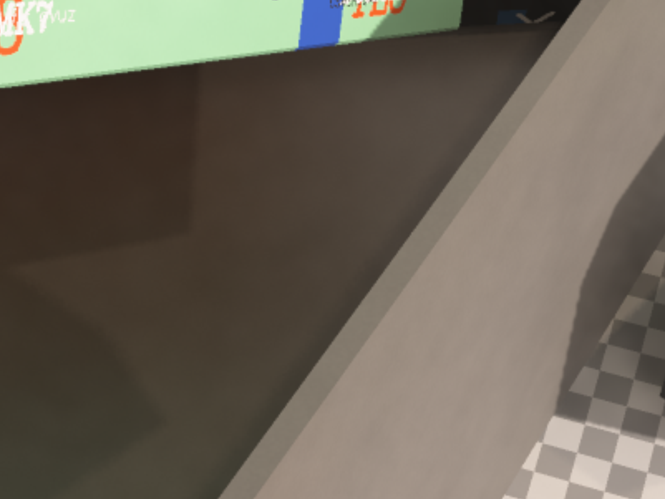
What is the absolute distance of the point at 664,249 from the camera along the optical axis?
0.51 m

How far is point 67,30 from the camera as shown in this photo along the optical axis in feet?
0.86

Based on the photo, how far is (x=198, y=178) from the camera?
1.702ft

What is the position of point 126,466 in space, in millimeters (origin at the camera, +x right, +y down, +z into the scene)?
(-55, 58, 455)

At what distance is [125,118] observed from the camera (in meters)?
0.53

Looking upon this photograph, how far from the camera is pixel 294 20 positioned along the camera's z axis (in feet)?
1.03

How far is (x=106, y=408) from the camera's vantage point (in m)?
0.47

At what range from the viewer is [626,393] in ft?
1.55

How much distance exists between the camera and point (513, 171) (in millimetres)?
316

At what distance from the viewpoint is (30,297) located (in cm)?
48.9
